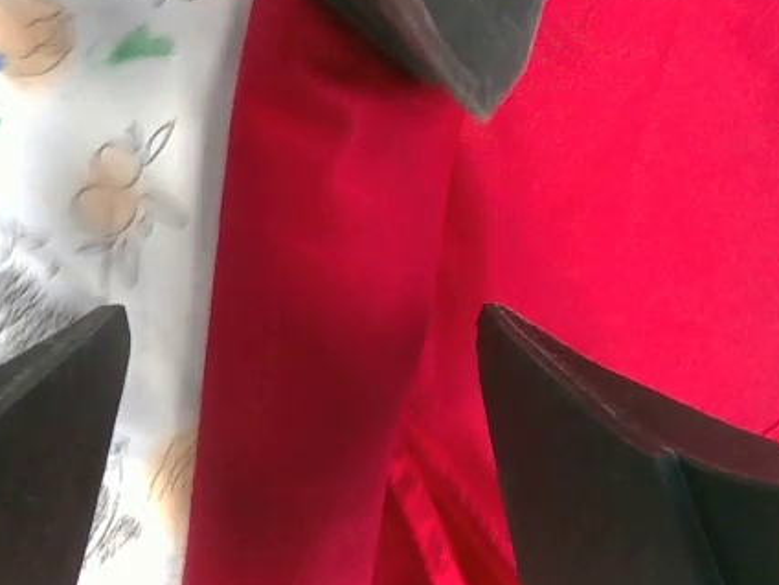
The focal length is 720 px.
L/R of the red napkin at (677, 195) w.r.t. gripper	right
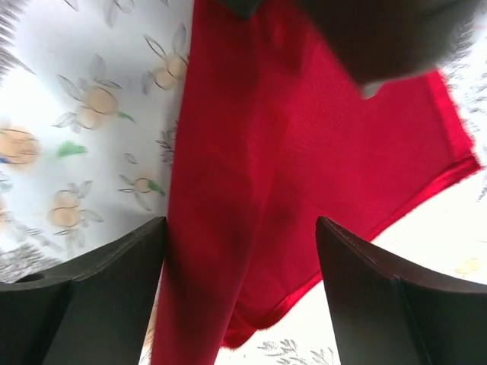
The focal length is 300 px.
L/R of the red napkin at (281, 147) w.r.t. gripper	right
